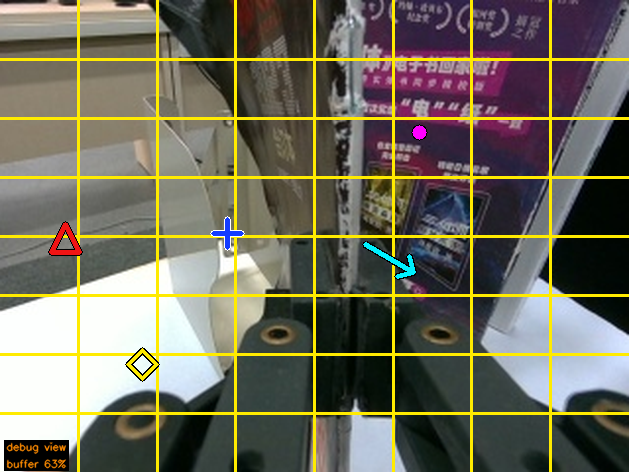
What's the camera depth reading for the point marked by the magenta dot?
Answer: around 0.276 metres
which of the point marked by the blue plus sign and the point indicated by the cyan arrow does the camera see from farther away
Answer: the point marked by the blue plus sign
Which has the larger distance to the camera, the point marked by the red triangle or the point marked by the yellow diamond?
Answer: the point marked by the red triangle
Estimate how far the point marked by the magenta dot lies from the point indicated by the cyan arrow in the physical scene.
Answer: around 0.098 metres
